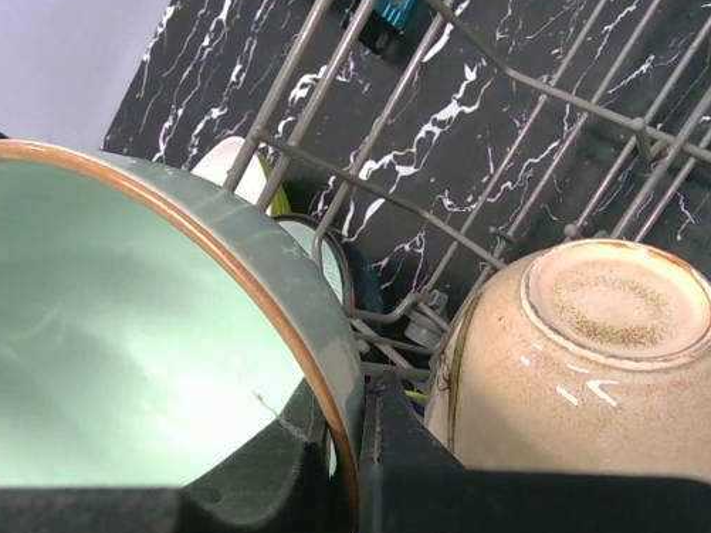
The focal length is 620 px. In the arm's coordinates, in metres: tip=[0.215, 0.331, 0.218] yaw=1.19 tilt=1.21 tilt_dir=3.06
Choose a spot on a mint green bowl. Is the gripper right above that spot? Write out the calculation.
Mint green bowl: pixel (118, 308)
Spot straight below the gripper: (468, 399)
Gap right in the image ~ -0.044 m
Gap up in the image ~ 0.019 m
Image right, in the arm's axes = (cos(yaw), sin(yaw)) = (cos(1.19), sin(1.19)) = (0.372, 0.928)
Image up, in the arm's axes = (-sin(yaw), cos(yaw)) = (-0.928, 0.372)
Move = gap right * image right + gap up * image up = -0.044 * (0.372, 0.928) + 0.019 * (-0.928, 0.372) = (-0.034, -0.034) m
Goal = tip + move = (0.215, 0.331) + (-0.034, -0.034) = (0.181, 0.297) m
Distance to move = sqrt((-0.034)**2 + (-0.034)**2) = 0.048 m
Lined up (within 0.02 m)? 0.048 >= 0.02, so no
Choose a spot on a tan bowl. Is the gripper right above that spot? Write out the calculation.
Tan bowl: pixel (598, 379)
Spot straight below the gripper: (468, 399)
Gap right in the image ~ 0.041 m
Gap up in the image ~ 0.003 m
Image right, in the arm's axes = (cos(yaw), sin(yaw)) = (cos(1.19), sin(1.19)) = (0.372, 0.928)
Image up, in the arm's axes = (-sin(yaw), cos(yaw)) = (-0.928, 0.372)
Move = gap right * image right + gap up * image up = 0.041 * (0.372, 0.928) + 0.003 * (-0.928, 0.372) = (0.012, 0.039) m
Goal = tip + move = (0.215, 0.331) + (0.012, 0.039) = (0.227, 0.370) m
Distance to move = sqrt(0.012**2 + 0.039**2) = 0.041 m
Lined up (within 0.02 m)? 0.041 >= 0.02, so no
